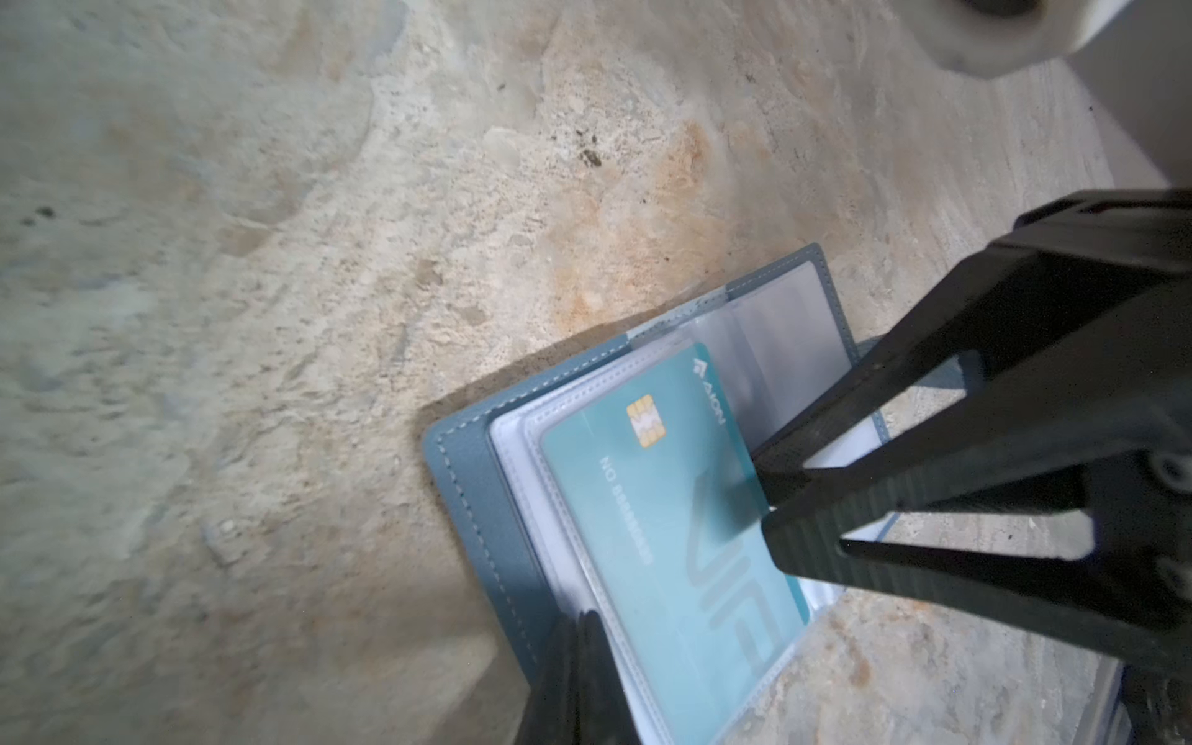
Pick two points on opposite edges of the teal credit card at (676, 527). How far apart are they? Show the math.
True span ≈ 8.6 cm
Edge pixels: (619, 387), (748, 699)
Apparent span = √((748 - 619)² + (699 - 387)²) = 338 px
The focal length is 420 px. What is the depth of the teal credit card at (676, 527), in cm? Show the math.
Distance = focal length × true span / apparent span = 420 × 8.6 / 338 = 10.7 cm
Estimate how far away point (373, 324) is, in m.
0.091
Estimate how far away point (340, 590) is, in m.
0.083
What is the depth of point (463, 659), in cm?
9.1
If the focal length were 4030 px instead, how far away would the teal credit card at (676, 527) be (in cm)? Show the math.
Distance = focal length × true span / apparent span = 4030 × 8.6 / 338 = 102.5 cm
